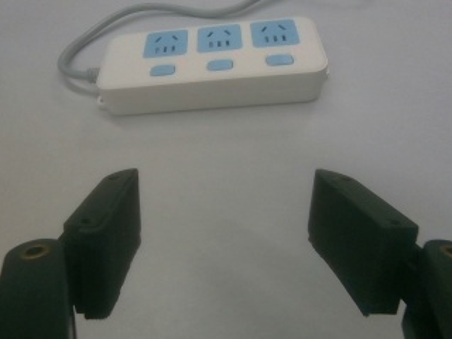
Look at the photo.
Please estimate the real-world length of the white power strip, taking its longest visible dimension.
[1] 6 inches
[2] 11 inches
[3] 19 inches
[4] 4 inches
[1] 6 inches
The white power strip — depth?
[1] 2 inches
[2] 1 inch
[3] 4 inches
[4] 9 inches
[4] 9 inches
